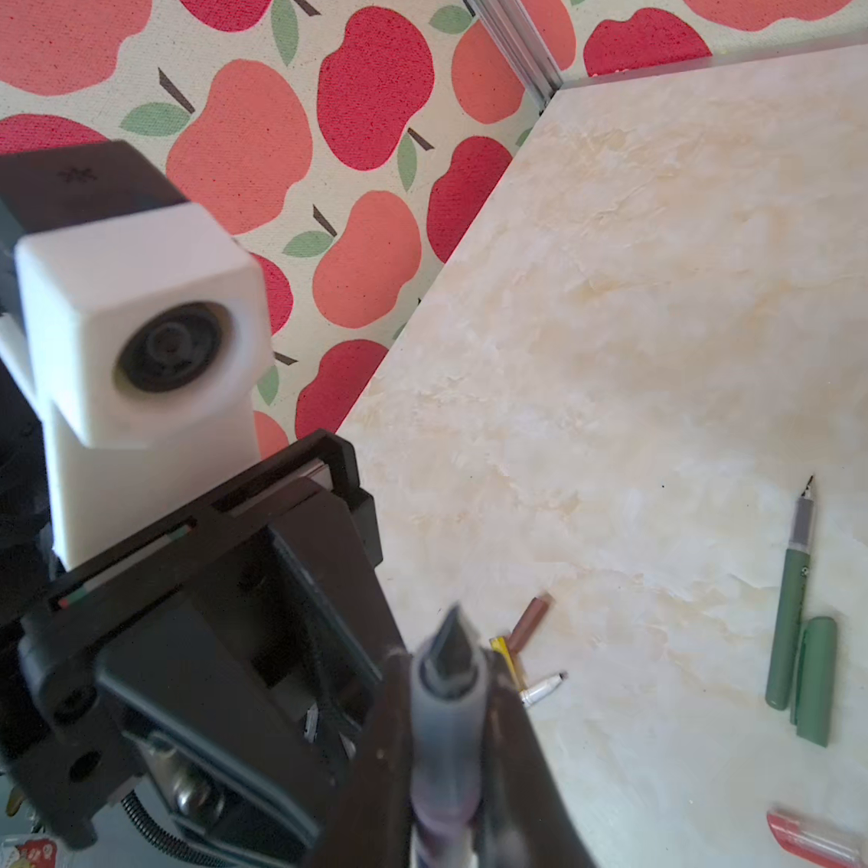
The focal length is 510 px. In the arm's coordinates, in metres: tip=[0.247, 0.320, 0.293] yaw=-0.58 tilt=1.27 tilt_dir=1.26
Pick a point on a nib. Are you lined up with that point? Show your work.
Nib: pixel (448, 668)
Going straight down, the gripper lands at: (796, 783)
Offset right in the image: about 0.021 m (as if seen from straight overhead; perspective puts the point's pixel left of the landing spot)
Offset up in the image: about -0.005 m (as if seen from straight overhead; perspective puts the point's pixel above the landing spot)
Image right, in the arm's axes = (cos(yaw), sin(yaw)) = (cos(-0.58), sin(-0.58)) = (0.836, -0.548)
Image up, in the arm's axes = (-sin(yaw), cos(yaw)) = (0.548, 0.836)
Move = offset right * image right + offset up * image up = 0.021 * (0.836, -0.548) + (-0.005) * (0.548, 0.836) = (0.015, -0.016) m
Goal = tip + move = (0.247, 0.320) + (0.015, -0.016) = (0.262, 0.304) m
Distance to move = sqrt(0.015^2 + (-0.016)^2) = 0.022 m
Lined up (within 0.02 m)? 0.022 >= 0.02, so no
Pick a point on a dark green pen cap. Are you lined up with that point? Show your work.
Dark green pen cap: pixel (821, 633)
Going straight down, the gripper lands at: (796, 783)
Offset right in the image: about 0.038 m
Offset up in the image: about 0.057 m
Image right, in the arm's axes = (cos(yaw), sin(yaw)) = (cos(-0.58), sin(-0.58)) = (0.836, -0.548)
Image up, in the arm's axes = (-sin(yaw), cos(yaw)) = (0.548, 0.836)
Move = offset right * image right + offset up * image up = 0.038 * (0.836, -0.548) + 0.057 * (0.548, 0.836) = (0.063, 0.027) m
Goal = tip + move = (0.247, 0.320) + (0.063, 0.027) = (0.310, 0.347) m
Distance to move = sqrt(0.063^2 + 0.027^2) = 0.069 m
Lined up (within 0.02 m)? 0.069 >= 0.02, so no
